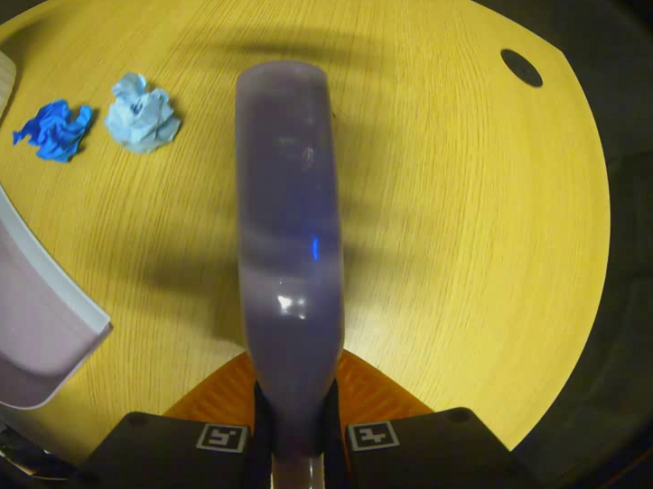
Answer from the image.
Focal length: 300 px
| point <343, 89> depth value | 16 cm |
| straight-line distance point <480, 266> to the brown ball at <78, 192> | no brown ball in this image |
| dark blue ball (x, y) | <54, 130> |
| direct distance point <270, 156>–point <163, 57> | 16 cm |
| sensor-to-desktop at <450, 244> distance | 18 cm |
